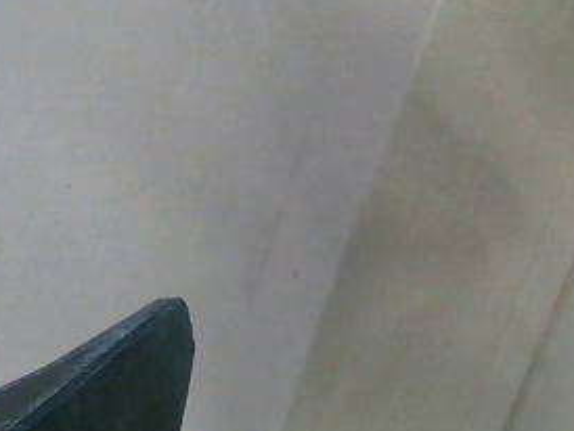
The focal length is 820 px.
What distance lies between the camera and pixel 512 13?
0.185 m

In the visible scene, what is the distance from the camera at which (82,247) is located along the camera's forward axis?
0.776 ft

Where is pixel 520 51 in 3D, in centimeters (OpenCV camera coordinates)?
(5.5, -3.9, 18.5)

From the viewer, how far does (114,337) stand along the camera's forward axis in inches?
5.02

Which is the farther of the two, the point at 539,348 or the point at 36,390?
the point at 539,348

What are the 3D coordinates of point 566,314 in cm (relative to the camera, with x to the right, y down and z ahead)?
(6.7, 2.4, 18.7)

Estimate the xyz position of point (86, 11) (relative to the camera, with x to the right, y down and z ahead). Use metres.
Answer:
(-0.052, -0.055, 0.229)

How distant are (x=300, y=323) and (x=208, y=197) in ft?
0.135

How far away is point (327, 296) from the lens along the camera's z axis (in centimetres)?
21.0

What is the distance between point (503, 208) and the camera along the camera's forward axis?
0.626 feet

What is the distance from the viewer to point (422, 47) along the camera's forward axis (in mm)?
195

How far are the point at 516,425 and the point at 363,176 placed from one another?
72mm

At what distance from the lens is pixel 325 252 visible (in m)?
0.209

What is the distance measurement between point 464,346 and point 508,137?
0.172ft

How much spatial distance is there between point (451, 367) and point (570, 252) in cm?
4.1

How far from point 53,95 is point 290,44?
69mm

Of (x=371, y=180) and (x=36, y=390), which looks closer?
(x=36, y=390)

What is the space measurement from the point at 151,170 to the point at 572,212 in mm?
111

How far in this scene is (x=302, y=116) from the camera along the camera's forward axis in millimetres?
210

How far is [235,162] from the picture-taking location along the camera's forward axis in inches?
8.56
